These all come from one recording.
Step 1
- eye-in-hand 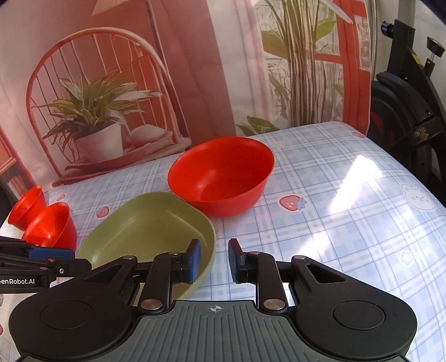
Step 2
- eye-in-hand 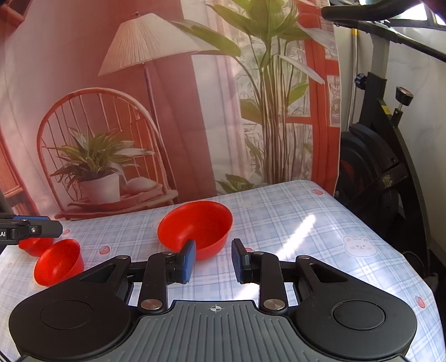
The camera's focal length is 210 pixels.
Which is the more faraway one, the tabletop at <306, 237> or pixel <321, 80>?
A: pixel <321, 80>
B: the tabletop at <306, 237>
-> A
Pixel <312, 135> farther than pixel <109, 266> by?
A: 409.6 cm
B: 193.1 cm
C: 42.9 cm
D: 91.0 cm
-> C
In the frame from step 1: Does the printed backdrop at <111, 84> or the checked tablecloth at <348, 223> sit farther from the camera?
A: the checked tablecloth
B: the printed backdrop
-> B
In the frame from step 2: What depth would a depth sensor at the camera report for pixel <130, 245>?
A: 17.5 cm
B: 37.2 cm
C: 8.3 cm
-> B
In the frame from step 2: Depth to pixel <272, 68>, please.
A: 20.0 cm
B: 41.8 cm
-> B
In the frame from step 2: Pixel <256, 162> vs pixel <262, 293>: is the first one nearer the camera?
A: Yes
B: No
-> B
